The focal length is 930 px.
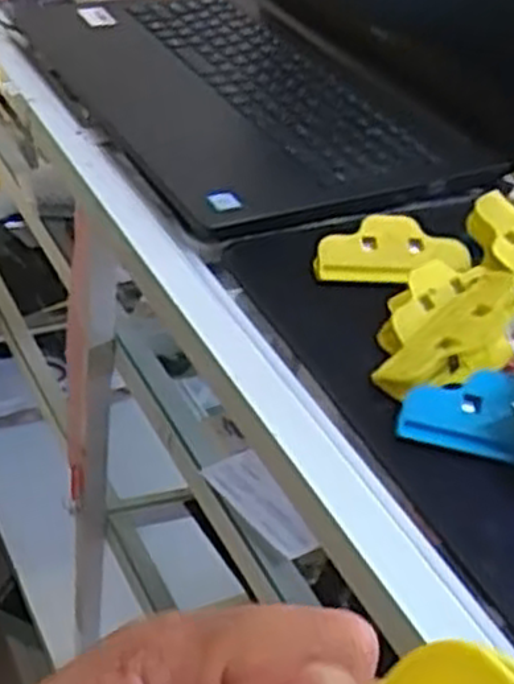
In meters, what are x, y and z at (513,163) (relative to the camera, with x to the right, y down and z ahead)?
(0.185, -0.130, 0.720)

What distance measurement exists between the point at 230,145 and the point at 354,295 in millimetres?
171

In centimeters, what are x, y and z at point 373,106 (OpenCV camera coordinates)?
(8.8, -18.2, 75.8)

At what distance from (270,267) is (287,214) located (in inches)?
1.80

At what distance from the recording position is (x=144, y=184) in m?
0.678

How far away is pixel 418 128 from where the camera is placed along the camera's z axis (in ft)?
2.383

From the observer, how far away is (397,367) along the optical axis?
20.53 inches

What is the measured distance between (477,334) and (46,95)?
0.432 meters

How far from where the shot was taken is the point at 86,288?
0.820 meters

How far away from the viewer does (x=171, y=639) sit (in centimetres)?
19.3

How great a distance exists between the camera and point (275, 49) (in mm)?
834

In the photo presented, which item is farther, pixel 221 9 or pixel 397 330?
pixel 221 9

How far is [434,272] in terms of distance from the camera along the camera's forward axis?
57.9cm

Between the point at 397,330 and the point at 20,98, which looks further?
the point at 20,98

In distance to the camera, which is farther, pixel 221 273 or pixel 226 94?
pixel 226 94

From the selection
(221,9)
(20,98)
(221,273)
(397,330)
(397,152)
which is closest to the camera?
(397,330)

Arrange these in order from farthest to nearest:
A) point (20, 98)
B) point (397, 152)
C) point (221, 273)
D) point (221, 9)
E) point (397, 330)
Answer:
point (221, 9) > point (20, 98) > point (397, 152) > point (221, 273) > point (397, 330)

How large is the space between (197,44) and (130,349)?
272 mm

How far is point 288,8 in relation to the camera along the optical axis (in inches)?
36.50

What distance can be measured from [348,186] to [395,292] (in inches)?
3.97

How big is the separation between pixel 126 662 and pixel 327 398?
0.356 metres

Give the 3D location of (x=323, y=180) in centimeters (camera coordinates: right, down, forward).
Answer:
(4.4, -11.1, 66.6)

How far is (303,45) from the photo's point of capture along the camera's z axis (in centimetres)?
85.0
